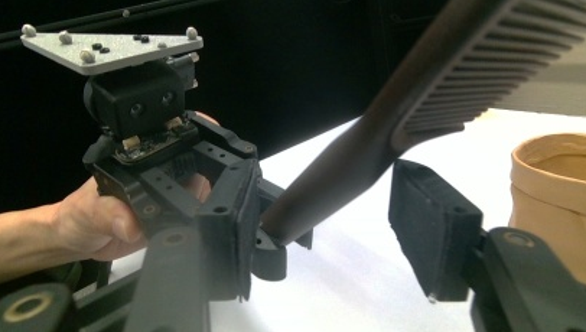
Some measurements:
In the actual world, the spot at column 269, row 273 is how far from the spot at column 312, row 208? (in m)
0.042m
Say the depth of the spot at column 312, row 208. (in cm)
11.4cm
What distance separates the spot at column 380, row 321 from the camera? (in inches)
8.0in
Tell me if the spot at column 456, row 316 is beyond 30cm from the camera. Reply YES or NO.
NO
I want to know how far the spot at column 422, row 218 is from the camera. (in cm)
7.6cm
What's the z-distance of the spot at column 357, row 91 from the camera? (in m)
1.443m
